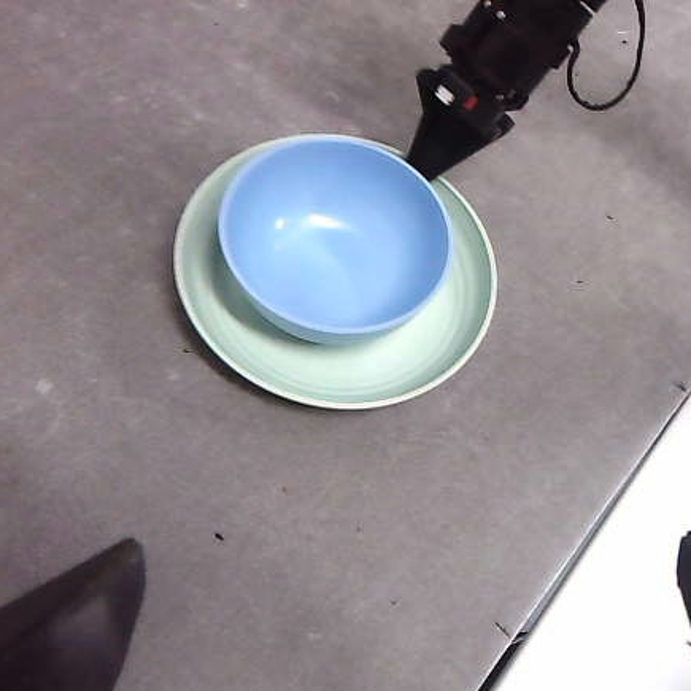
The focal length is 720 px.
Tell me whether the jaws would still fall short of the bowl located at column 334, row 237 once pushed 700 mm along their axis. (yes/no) no
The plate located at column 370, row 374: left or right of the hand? left
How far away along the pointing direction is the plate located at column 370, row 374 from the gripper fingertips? 318 mm
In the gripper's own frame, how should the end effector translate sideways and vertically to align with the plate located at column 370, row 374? 28 mm left; 82 mm down
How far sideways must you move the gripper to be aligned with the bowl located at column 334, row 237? 57 mm left
